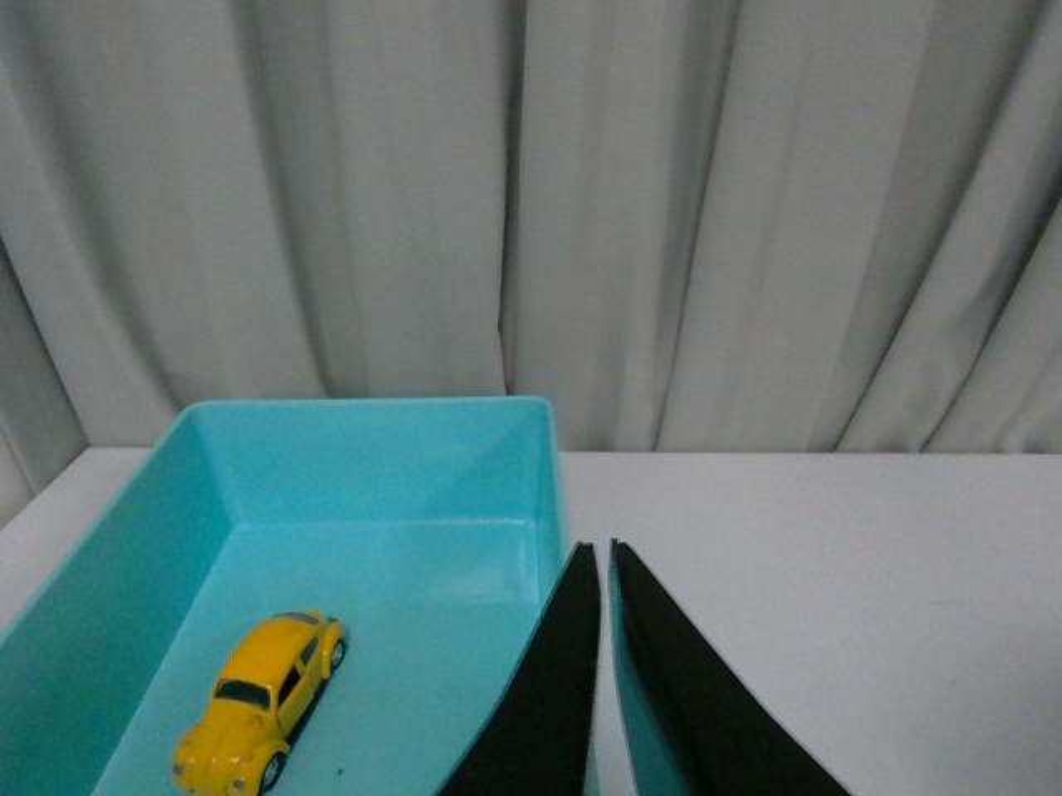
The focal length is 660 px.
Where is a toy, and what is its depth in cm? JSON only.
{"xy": [234, 753], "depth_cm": 29.6}
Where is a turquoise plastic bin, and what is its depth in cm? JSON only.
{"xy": [407, 518], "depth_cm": 48.4}
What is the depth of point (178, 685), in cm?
36.8
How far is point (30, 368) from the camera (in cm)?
50.9
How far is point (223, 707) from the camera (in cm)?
31.2
